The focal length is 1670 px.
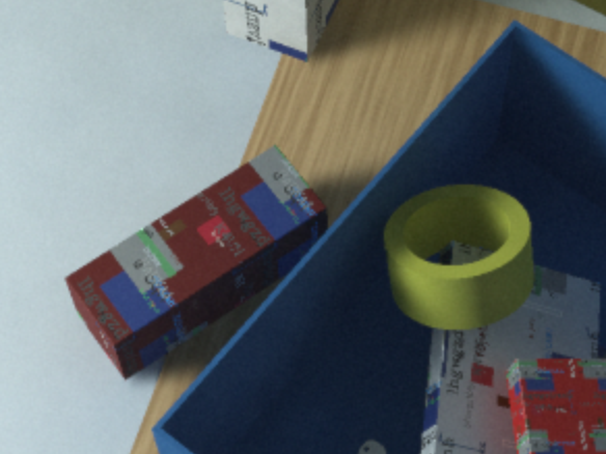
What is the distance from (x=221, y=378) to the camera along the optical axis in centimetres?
111.9

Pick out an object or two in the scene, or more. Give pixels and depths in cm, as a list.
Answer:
- box [575,417]: 114.9 cm

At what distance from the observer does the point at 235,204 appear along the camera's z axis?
4.126 feet

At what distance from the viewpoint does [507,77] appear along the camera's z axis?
4.163 ft

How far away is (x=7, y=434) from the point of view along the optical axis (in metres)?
1.257

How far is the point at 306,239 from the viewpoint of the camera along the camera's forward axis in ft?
4.190

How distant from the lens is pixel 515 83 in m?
1.267

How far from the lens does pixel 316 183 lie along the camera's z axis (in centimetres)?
134.3
